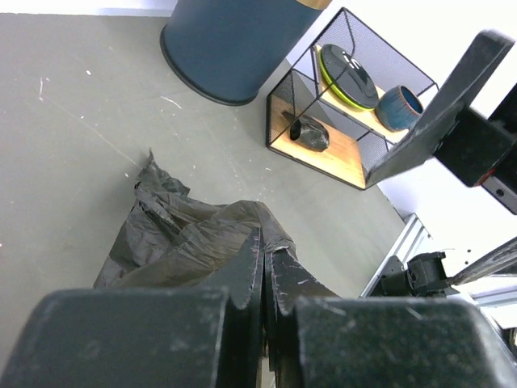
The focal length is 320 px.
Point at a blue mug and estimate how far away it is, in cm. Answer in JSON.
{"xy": [399, 109], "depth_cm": 60.0}
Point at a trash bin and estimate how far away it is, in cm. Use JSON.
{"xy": [223, 46], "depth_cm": 54.3}
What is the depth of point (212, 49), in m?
0.551
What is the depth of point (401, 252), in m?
0.777
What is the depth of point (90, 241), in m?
0.393
